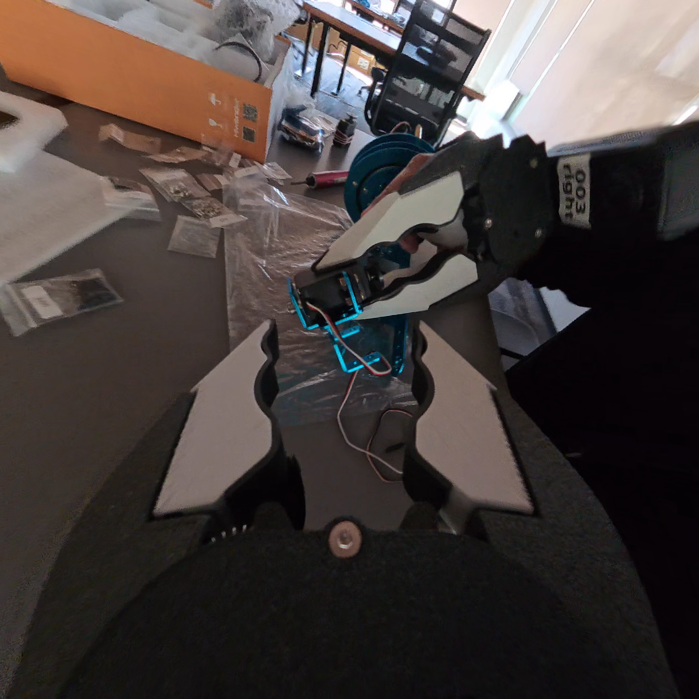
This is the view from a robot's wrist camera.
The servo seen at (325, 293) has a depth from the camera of 0.16 m.
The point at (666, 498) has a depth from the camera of 0.21 m.
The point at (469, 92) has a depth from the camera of 1.82 m.
